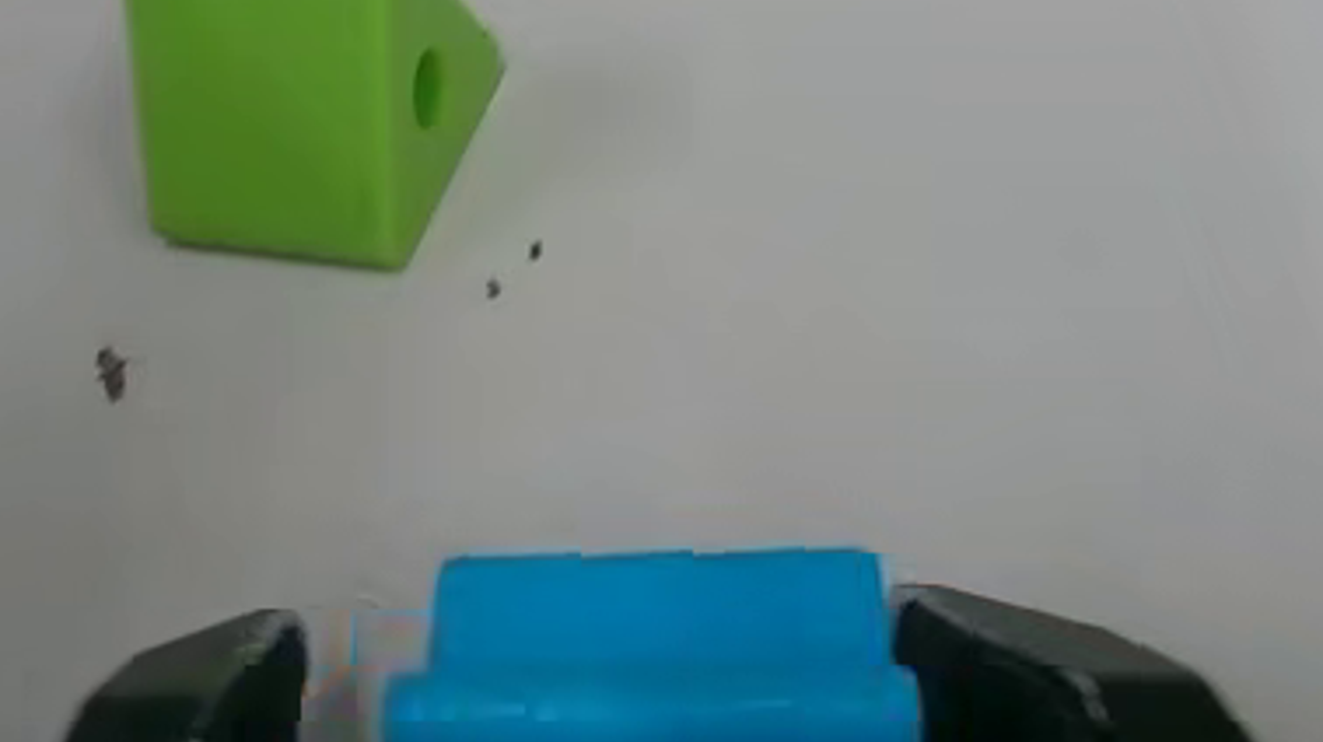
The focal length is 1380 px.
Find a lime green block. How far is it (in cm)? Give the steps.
Pixel: (316, 78)
Edges: (133, 76), (486, 103)
Size in pixels = sqrt((486 - 133)^2 + (103 - 76)^2) = 354 px
Physical size ≈ 3.6 cm
Distance from the camera = focal length * physical size / size in pixels = 1380 * 3.6 / 354 = 14.0 cm
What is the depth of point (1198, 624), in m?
0.097
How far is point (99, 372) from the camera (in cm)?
13.8
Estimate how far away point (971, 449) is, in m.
0.110
